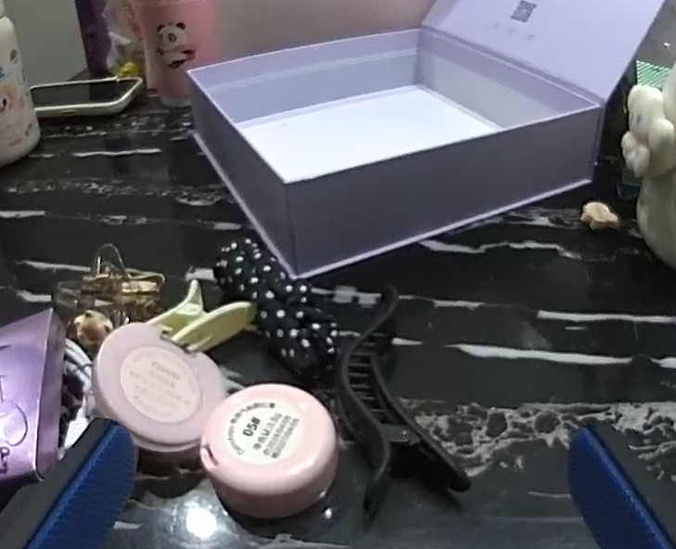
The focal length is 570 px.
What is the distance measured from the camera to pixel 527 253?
0.310 meters

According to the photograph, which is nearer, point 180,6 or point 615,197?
point 615,197

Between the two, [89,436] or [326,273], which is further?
[326,273]

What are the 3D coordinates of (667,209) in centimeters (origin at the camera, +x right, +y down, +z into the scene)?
(17.3, -3.4, 26.4)

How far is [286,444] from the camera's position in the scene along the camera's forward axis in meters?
0.193

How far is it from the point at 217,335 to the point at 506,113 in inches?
11.54

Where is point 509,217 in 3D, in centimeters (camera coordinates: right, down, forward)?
(10.5, -3.5, 33.9)

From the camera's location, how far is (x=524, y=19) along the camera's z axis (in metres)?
0.398

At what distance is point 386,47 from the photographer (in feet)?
1.605

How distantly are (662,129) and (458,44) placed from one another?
0.854 ft

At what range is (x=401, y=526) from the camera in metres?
0.188

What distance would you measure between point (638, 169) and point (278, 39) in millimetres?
381

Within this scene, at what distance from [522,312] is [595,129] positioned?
0.517 ft

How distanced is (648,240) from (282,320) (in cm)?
20.8

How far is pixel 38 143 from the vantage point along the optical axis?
1.586ft

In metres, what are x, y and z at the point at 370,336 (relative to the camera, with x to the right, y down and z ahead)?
(0.014, 0.026, 0.242)

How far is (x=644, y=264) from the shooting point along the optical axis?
294 millimetres

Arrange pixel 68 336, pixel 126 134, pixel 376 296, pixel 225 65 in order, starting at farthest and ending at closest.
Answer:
pixel 126 134, pixel 225 65, pixel 376 296, pixel 68 336

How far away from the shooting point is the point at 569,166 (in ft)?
1.156

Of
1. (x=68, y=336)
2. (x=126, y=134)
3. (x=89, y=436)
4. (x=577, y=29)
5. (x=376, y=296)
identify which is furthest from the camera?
(x=126, y=134)

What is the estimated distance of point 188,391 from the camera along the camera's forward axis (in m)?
0.218

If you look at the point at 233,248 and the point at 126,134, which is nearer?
the point at 233,248

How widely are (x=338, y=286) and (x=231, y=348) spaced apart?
0.219 ft
